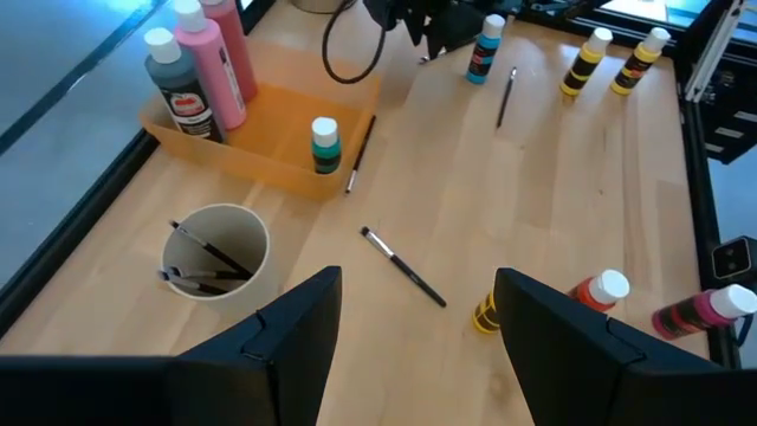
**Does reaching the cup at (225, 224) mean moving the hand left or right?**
left

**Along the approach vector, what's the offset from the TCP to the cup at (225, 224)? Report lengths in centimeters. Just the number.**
22.4

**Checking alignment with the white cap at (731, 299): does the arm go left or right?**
right

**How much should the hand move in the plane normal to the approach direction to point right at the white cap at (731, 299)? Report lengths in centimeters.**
right: 30.9, down: 13.4

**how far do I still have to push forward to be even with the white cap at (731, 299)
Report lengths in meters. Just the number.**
0.205

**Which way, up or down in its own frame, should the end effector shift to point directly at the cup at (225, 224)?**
down

